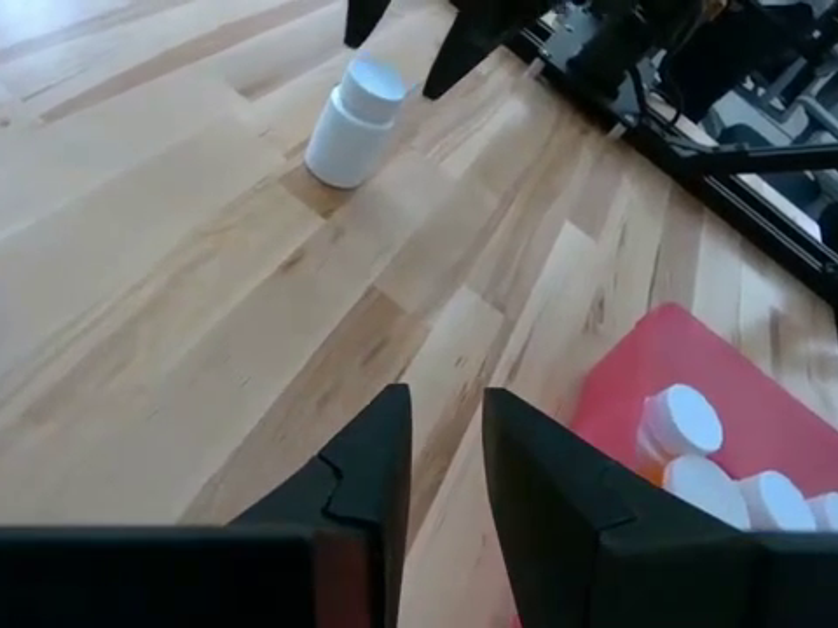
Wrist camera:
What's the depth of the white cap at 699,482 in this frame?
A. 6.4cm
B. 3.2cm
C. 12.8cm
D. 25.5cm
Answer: D.
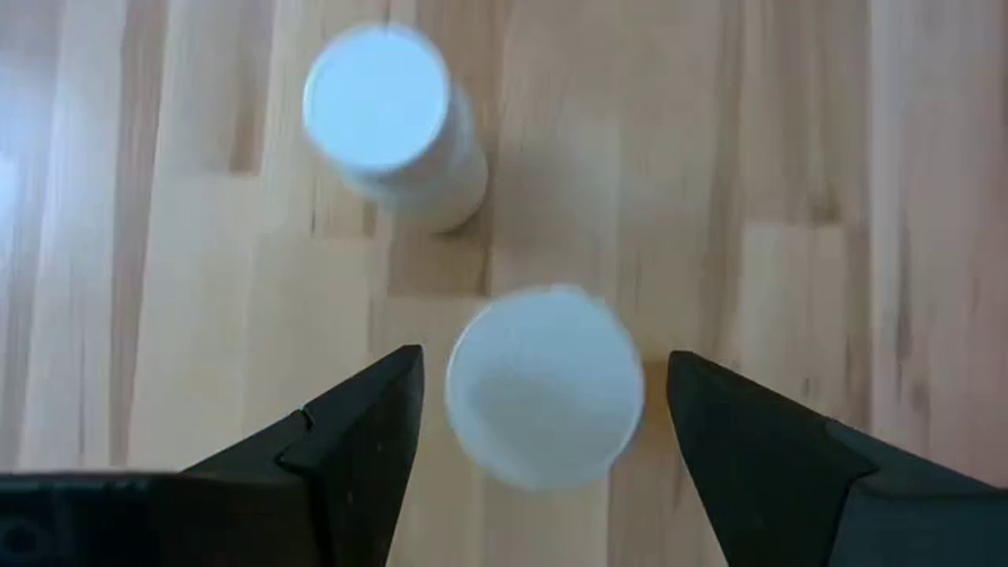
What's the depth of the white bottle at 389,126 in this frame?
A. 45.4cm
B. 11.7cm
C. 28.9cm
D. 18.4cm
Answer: B.
